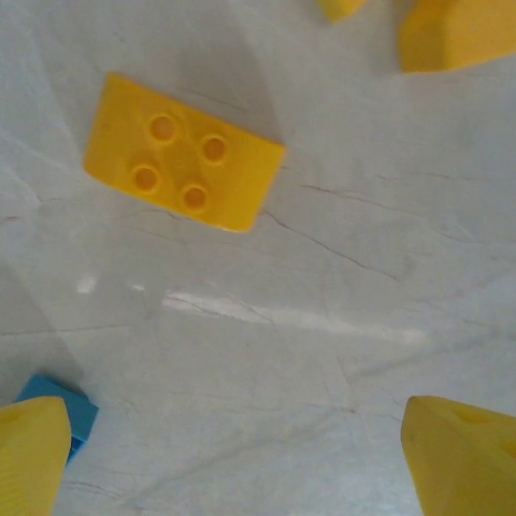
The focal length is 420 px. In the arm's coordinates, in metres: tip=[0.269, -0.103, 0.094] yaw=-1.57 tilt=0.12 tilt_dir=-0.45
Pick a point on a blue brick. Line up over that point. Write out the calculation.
Blue brick: pixel (80, 413)
Spot straight below the gripper: (223, 281)
Offset right in the image ≈ -0.060 m
Offset up in the image ≈ -0.053 m
Image right, in the arm's axes = (cos(yaw), sin(yaw)) = (cos(-1.57), sin(-1.57)) = (0.001, -1.000)
Image up, in the arm's axes = (-sin(yaw), cos(yaw)) = (1.000, 0.001)
Move = offset right × image right + offset up × image up = -0.060 × (0.001, -1.000) + (-0.053) × (1.000, 0.001) = (-0.053, 0.060) m
New position = tip + move = (0.269, -0.103) + (-0.053, 0.060) = (0.216, -0.043) m
Distance to move = √((-0.053)² + 0.060²) = 0.080 m
Lined up before moving (within 0.02 m)? 0.080 ≥ 0.02, so no
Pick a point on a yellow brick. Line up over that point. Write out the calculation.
Yellow brick: pixel (182, 168)
Spot straight below the gripper: (223, 281)
Offset right in the image ≈ -0.012 m
Offset up in the image ≈ 0.047 m
Image right, in the arm's axes = (cos(yaw), sin(yaw)) = (cos(-1.57), sin(-1.57)) = (0.001, -1.000)
Image up, in the arm's axes = (-sin(yaw), cos(yaw)) = (1.000, 0.001)
Move = offset right × image right + offset up × image up = -0.012 × (0.001, -1.000) + 0.047 × (1.000, 0.001) = (0.047, 0.012) m
New position = tip + move = (0.269, -0.103) + (0.047, 0.012) = (0.316, -0.091) m
Distance to move = √(0.047² + 0.012²) = 0.049 m
Lined up before moving (within 0.02 m)? 0.049 ≥ 0.02, so no
